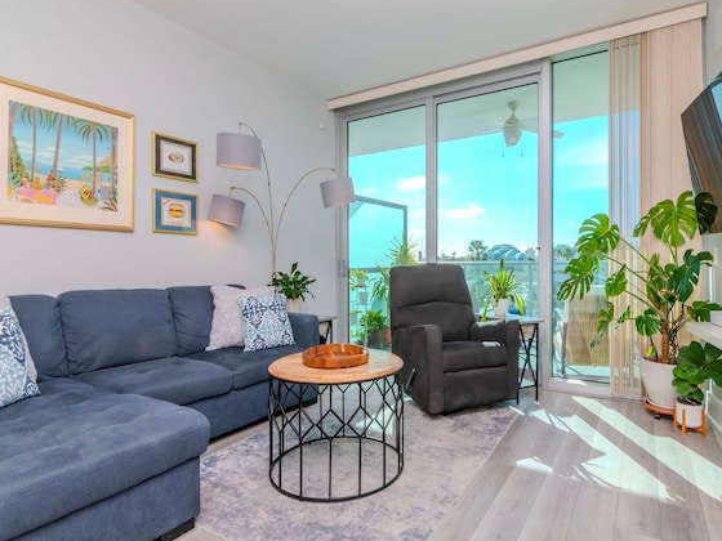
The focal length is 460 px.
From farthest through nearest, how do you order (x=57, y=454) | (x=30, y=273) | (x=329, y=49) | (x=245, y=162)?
(x=329, y=49), (x=245, y=162), (x=30, y=273), (x=57, y=454)

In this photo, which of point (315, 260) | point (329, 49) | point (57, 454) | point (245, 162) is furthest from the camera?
point (315, 260)

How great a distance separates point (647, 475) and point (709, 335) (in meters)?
0.80

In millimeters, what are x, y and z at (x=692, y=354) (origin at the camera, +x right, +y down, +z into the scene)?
(1964, 498, 2705)

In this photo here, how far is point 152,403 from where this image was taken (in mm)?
1867

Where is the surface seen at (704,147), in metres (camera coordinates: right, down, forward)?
(1.89, -0.68, 2.49)

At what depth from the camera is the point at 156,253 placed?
10.5 ft

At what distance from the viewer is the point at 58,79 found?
2.64 metres

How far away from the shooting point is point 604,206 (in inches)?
139

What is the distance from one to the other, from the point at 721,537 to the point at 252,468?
197 cm

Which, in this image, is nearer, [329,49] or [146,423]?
[146,423]

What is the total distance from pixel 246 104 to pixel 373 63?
3.79 ft

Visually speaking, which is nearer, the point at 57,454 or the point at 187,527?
the point at 57,454

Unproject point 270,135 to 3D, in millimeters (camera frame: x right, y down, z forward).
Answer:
(-823, -1224, 4102)

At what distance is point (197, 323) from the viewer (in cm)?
306

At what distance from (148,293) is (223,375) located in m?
0.81

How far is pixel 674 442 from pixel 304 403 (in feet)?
7.35

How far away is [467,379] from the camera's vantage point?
303 cm

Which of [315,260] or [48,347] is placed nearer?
[48,347]

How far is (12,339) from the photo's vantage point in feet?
6.45

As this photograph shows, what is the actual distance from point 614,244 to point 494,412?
1423 mm

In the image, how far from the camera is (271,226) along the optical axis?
4.10 m

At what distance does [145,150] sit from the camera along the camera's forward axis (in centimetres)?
310
